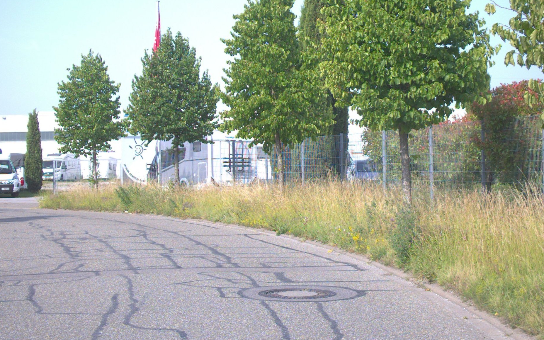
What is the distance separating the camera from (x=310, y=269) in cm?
1371

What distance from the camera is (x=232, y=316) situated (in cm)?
949

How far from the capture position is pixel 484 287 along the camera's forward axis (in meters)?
10.1

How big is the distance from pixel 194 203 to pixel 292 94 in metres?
5.98

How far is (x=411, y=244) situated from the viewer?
504 inches

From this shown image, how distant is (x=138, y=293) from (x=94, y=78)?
2673 cm

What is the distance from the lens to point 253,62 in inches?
938

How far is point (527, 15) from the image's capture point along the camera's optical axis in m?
9.04

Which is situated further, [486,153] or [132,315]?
[486,153]

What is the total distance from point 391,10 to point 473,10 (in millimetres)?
1571

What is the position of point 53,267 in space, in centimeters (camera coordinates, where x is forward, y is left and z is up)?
(1422, 310, -137)

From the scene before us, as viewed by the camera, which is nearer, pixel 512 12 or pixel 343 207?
pixel 512 12

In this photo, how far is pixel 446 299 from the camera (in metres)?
10.8

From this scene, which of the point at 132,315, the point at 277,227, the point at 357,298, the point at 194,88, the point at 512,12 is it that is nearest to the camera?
the point at 512,12

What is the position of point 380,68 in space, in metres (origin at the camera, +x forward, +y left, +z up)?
(15.17, -1.63, 1.52)

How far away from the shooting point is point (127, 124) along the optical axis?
37.6 metres

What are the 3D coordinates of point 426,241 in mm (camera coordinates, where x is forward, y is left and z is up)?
(12620, -1943, -885)

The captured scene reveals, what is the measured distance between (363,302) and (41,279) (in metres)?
4.62

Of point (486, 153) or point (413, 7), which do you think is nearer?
point (413, 7)

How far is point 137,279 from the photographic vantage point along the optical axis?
12477mm

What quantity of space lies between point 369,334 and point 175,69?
75.4 feet

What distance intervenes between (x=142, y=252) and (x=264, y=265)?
9.53 feet

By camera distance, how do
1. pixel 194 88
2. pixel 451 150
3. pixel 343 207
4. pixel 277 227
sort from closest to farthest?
1. pixel 343 207
2. pixel 277 227
3. pixel 451 150
4. pixel 194 88
